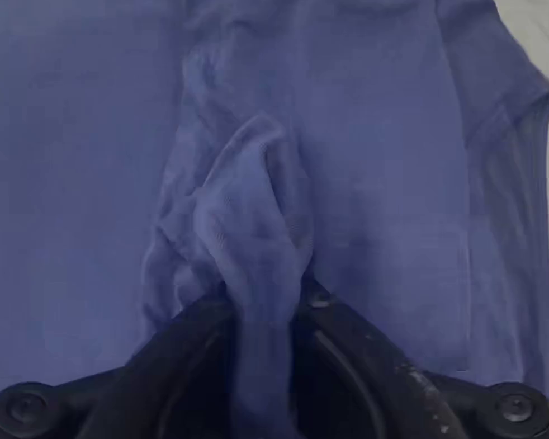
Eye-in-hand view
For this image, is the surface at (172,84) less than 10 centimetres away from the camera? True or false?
False.
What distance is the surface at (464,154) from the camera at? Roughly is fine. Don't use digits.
Twelve centimetres.
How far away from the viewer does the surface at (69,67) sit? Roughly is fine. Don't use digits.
Fourteen centimetres.
